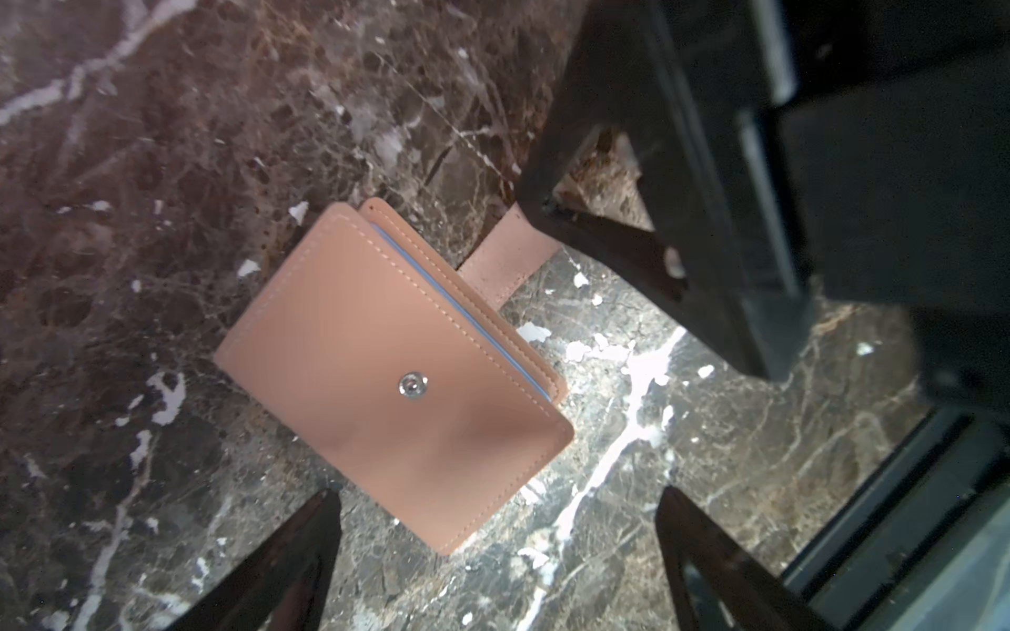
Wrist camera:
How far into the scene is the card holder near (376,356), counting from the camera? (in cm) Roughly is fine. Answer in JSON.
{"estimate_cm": 11}
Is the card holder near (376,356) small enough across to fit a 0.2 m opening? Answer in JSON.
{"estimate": true}
